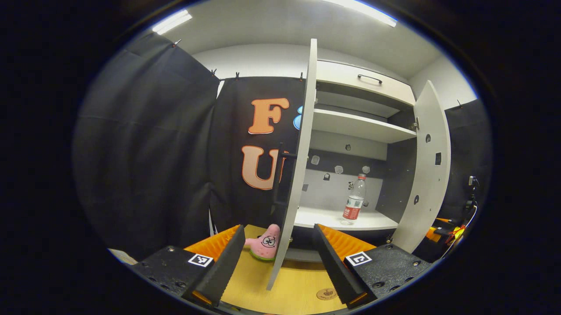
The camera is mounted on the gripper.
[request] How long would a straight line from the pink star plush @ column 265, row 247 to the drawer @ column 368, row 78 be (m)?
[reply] Close to 0.906 m.
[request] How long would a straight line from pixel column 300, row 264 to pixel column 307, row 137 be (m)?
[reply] Close to 0.662 m.
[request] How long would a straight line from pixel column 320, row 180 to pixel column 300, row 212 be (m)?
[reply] Close to 0.235 m.
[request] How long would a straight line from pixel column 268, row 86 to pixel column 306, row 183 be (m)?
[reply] Close to 0.821 m.
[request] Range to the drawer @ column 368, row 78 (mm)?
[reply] I'd estimate 418 mm.
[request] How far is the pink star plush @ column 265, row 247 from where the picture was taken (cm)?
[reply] Roughly 45.2 cm.
